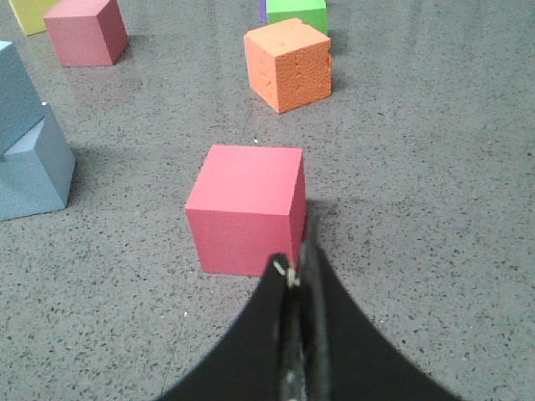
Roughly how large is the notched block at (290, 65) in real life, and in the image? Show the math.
True span ≈ 8.6 cm
Opposite edges: (284, 20), (296, 107)
Span in the image = √((296 - 284)² + (107 - 20)²) = 88 px
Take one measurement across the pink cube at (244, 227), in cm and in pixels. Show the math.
True span ≈ 8.2 cm
Opposite edges: (243, 273), (248, 146)
Span in the image = √((248 - 243)² + (273 - 146)²) = 127 px
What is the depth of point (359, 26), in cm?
58.7
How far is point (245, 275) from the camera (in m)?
0.31
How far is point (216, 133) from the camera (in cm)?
43.1
